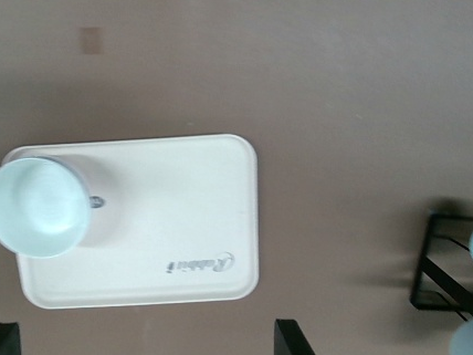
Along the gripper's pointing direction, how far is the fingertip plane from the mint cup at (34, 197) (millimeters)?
354 mm
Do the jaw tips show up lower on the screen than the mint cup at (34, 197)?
yes
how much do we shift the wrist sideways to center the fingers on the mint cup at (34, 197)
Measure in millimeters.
left 162 mm
